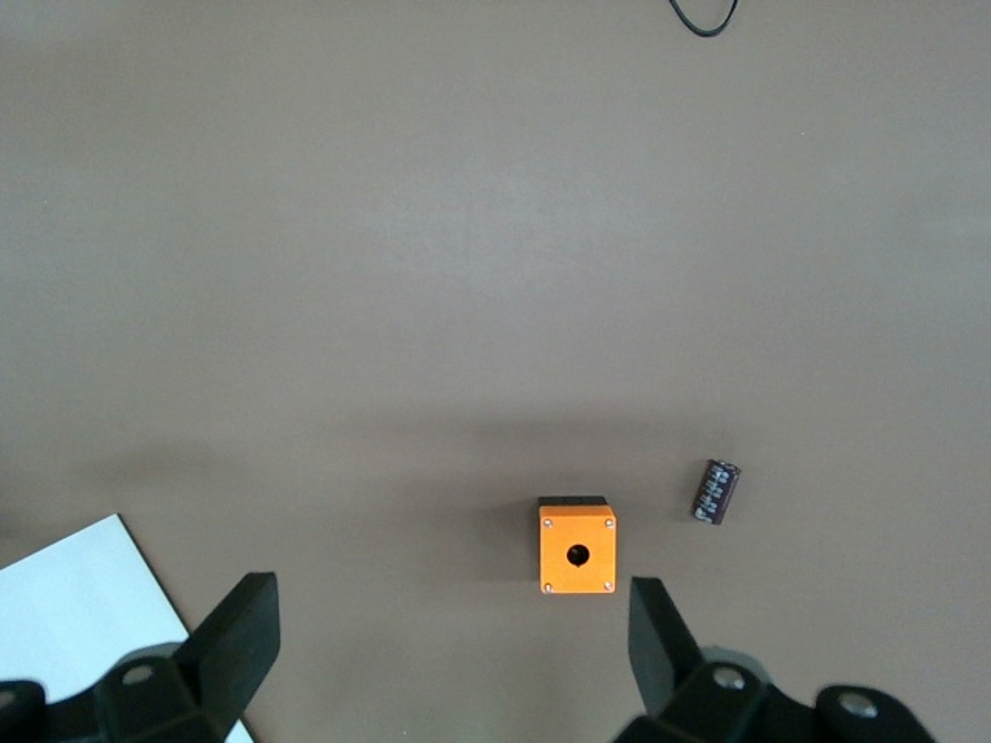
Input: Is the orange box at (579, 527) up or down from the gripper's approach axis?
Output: Down.
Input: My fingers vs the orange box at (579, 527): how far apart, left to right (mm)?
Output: 92 mm to the right.
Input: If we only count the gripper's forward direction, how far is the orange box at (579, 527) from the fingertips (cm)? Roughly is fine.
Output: 40 cm.
